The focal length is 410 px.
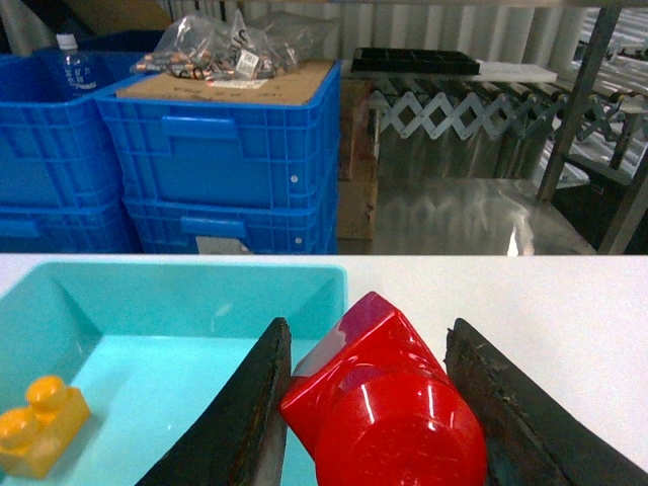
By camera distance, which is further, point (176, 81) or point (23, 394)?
point (176, 81)

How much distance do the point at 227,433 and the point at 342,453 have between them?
0.063ft

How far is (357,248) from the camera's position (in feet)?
3.81

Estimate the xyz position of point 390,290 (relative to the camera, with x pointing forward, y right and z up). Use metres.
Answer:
(0.549, 0.082, -0.050)

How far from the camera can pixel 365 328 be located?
8.9cm

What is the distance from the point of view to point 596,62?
1.11 meters

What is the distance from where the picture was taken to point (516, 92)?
4.821ft

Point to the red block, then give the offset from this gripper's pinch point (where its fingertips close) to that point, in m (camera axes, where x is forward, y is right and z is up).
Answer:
[380,406], offset (-0.033, -0.001, -0.003)

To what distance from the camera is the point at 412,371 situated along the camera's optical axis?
76mm

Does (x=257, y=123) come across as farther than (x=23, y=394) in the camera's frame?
Yes

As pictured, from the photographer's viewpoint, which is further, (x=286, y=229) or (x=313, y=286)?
(x=286, y=229)

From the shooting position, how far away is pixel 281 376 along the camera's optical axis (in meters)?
0.09

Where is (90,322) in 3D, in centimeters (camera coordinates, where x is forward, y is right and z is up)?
(45.4, -26.6, -7.7)

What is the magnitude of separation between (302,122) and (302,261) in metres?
0.20

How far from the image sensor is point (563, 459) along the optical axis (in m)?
0.07

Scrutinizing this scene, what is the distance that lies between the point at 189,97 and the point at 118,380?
40.4 centimetres

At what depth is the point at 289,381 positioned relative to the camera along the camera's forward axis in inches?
3.39

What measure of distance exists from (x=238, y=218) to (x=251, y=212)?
2.6 centimetres
